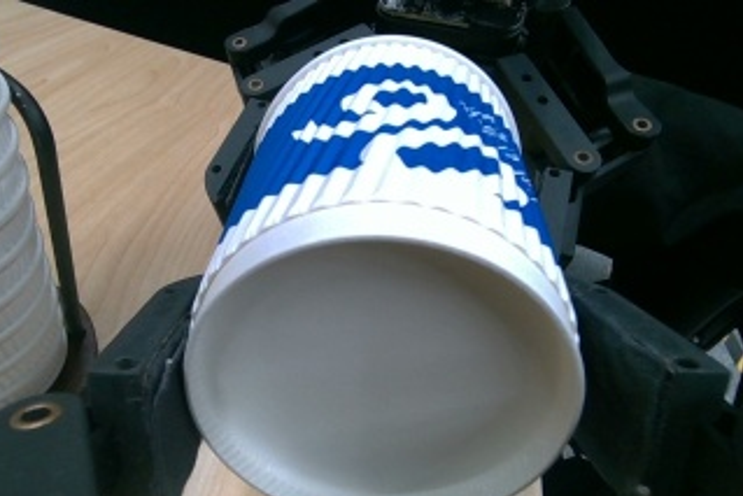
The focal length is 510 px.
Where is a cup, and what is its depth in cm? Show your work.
Location: (385, 366)
Endpoints: (186, 345), (547, 235)
Size in the image = √((547 - 186)² + (345 - 235)²) = 377 px
Physical size ≈ 5.5 cm
Distance = focal length × physical size / size in the image = 510 × 5.5 / 377 = 7.4 cm
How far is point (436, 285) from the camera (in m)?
0.067
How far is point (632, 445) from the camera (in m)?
0.072
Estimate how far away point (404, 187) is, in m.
0.068
